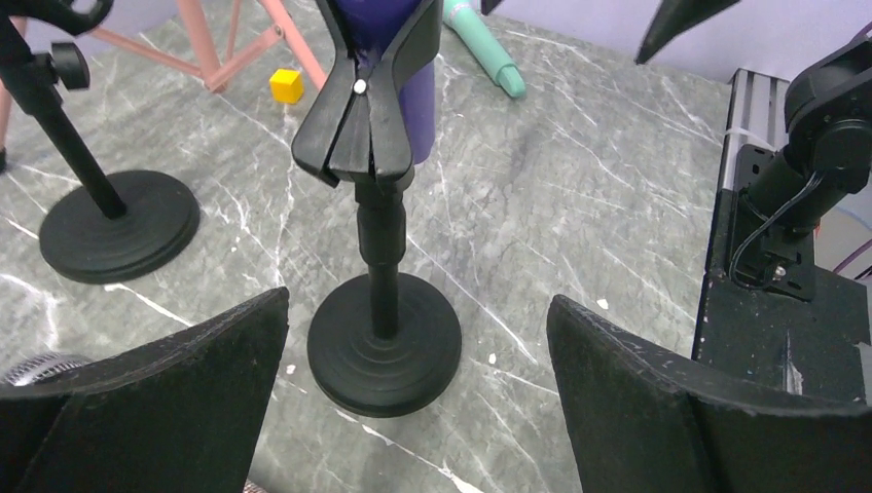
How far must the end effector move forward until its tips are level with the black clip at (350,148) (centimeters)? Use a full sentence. Depth-wise, along the approach, the black clip at (350,148) lies in front of the fingers by 3.4 cm.
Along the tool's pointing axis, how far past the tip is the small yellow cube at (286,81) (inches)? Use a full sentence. The remaining forward travel before the fingers are even with the small yellow cube at (286,81) is 14.1 in.
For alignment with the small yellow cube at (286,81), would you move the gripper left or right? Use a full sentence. Measured against the claw, the small yellow cube at (286,81) lies left.
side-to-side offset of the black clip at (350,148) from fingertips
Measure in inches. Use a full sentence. Measured sideways from the fingers, the position of the black clip at (350,148) is 0.8 in left.
